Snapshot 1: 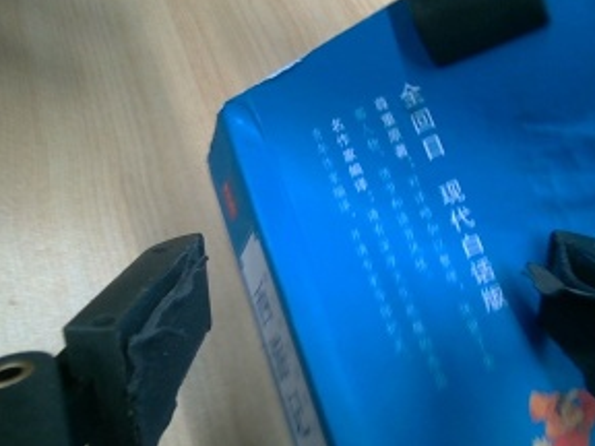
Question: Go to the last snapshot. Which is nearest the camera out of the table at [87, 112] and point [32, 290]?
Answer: Point [32, 290]

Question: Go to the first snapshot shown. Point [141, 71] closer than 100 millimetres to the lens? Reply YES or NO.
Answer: NO

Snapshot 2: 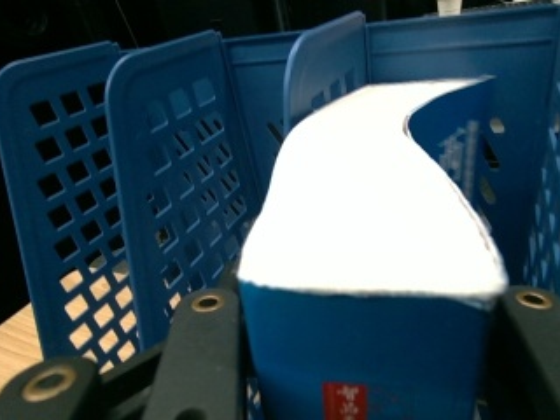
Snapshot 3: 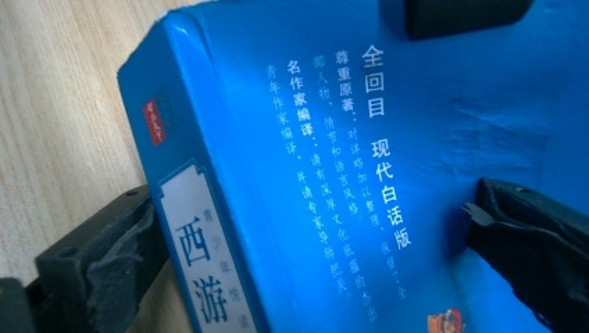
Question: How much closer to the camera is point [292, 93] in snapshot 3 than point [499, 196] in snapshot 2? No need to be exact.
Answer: 118 millimetres

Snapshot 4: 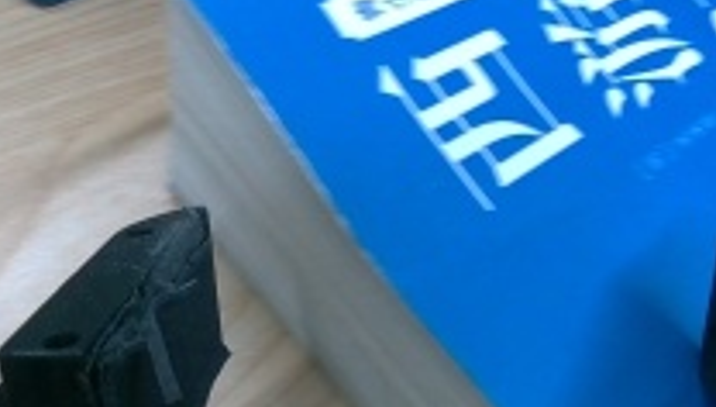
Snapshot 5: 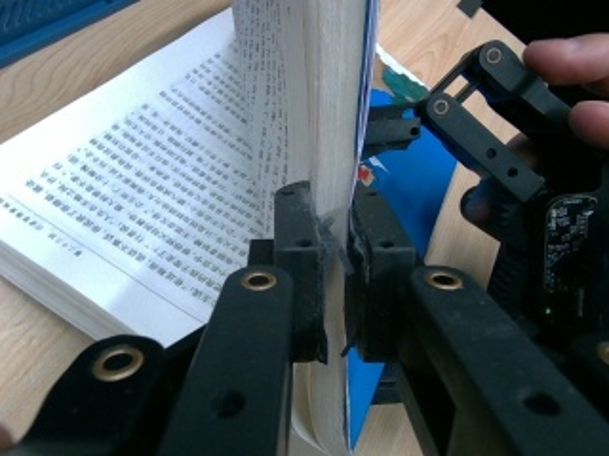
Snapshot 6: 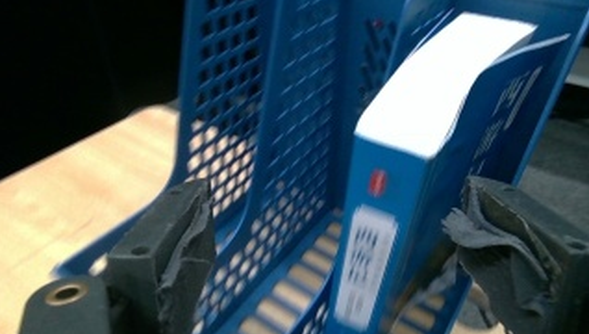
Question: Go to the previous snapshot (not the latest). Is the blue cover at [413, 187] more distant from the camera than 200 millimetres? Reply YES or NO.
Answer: YES

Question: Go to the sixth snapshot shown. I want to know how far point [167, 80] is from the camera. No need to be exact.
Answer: 1715 millimetres

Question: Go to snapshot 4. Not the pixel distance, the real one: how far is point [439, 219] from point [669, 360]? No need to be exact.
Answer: 35 millimetres

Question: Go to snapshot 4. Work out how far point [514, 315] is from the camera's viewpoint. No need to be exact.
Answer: 98 millimetres

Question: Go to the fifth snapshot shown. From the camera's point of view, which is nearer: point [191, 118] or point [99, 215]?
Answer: Point [99, 215]

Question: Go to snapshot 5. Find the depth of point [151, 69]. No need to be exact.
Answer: 229 millimetres

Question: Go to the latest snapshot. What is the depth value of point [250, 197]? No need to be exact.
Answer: 314 millimetres

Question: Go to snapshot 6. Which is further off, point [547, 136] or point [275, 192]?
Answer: Point [547, 136]

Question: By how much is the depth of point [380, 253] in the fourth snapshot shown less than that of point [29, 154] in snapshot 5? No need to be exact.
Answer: 83 millimetres

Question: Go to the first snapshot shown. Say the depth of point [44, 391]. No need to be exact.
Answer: 56 millimetres

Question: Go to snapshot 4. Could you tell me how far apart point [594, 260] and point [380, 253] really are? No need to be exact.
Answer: 31 millimetres

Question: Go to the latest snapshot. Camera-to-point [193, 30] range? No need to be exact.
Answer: 310 millimetres

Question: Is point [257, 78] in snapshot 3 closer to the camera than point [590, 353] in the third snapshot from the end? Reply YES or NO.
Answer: YES

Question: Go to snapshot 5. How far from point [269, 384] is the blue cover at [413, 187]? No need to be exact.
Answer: 220 millimetres

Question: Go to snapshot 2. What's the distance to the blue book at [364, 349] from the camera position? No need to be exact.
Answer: 63 millimetres

